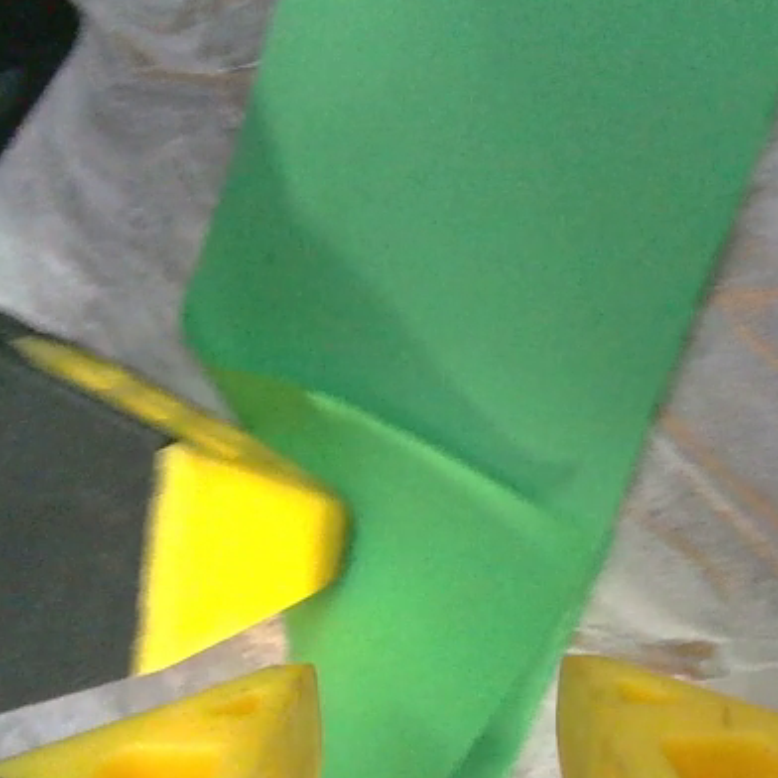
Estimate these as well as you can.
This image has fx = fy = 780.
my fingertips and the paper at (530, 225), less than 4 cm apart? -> no
